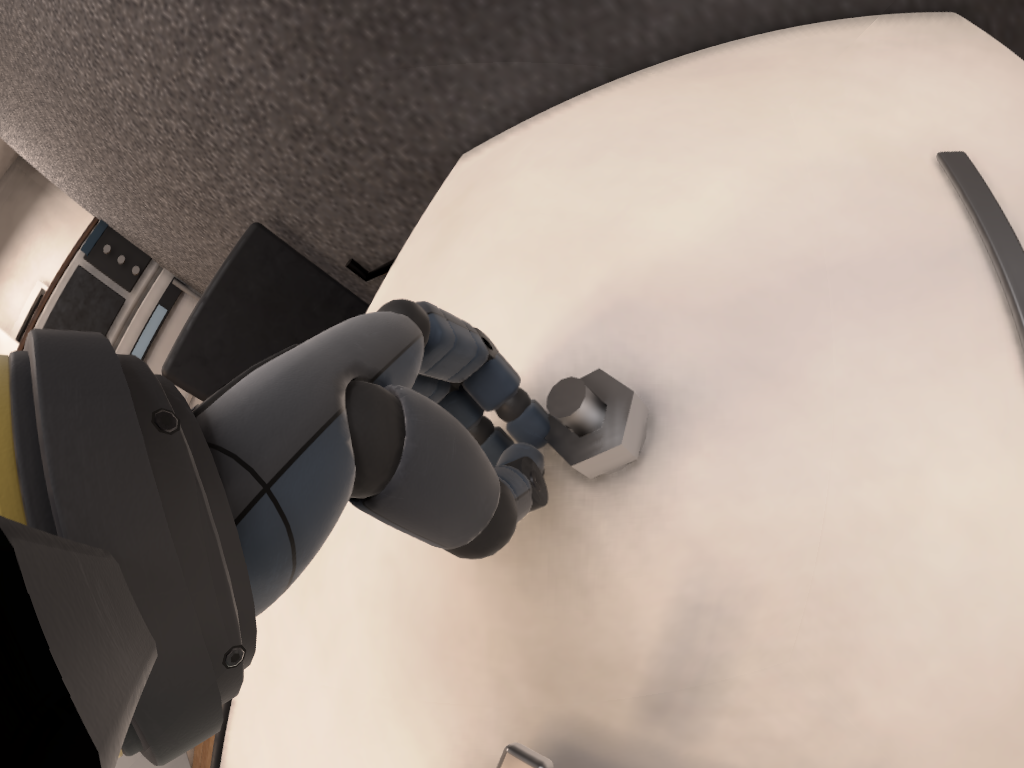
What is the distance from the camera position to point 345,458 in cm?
6.2

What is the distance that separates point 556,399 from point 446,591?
105 millimetres

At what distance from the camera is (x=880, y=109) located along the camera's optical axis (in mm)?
130

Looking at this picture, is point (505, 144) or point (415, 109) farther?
point (415, 109)

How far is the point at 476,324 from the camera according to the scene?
26.2 cm

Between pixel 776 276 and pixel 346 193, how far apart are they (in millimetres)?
721

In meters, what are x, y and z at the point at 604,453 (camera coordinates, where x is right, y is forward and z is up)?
(0.032, 0.138, -0.024)

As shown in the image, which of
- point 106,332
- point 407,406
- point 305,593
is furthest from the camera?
point 106,332

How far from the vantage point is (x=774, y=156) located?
170 millimetres

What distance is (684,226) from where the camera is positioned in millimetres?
189

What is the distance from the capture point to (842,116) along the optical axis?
0.483 feet

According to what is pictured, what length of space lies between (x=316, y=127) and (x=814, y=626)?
0.76 m

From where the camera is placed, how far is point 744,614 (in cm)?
9.6

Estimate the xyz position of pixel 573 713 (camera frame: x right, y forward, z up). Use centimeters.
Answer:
(2.1, 10.9, -11.4)

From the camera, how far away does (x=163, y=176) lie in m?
0.69

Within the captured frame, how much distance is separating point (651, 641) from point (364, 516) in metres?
0.19

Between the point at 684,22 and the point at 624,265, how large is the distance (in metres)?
0.31

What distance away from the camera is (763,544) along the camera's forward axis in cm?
10.4

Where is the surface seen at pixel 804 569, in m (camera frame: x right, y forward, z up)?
(0.087, 0.091, -0.055)

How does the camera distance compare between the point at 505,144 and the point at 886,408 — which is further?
the point at 505,144

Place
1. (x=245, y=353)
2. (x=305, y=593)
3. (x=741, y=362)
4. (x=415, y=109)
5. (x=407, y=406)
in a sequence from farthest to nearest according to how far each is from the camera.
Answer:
(x=245, y=353)
(x=415, y=109)
(x=305, y=593)
(x=741, y=362)
(x=407, y=406)

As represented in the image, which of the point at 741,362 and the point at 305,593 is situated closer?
the point at 741,362
